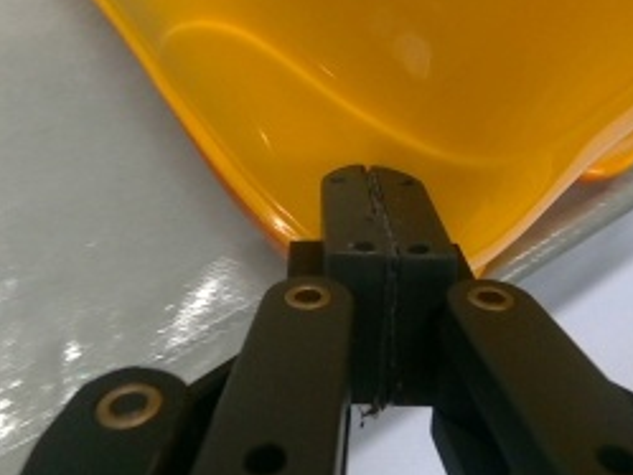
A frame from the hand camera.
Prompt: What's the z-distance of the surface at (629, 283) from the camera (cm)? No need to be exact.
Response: 37 cm

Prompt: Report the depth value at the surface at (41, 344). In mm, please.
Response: 286 mm

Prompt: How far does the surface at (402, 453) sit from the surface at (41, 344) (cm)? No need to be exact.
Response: 20 cm

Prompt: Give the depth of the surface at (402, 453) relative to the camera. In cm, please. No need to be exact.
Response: 31 cm

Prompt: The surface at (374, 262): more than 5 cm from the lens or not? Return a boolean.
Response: True

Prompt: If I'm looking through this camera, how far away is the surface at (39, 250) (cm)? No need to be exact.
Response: 30 cm

